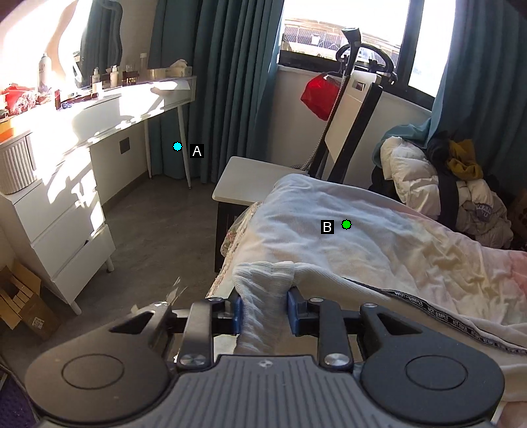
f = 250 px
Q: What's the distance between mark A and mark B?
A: 1549 millimetres
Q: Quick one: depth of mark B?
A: 434 millimetres
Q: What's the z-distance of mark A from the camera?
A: 1633 millimetres
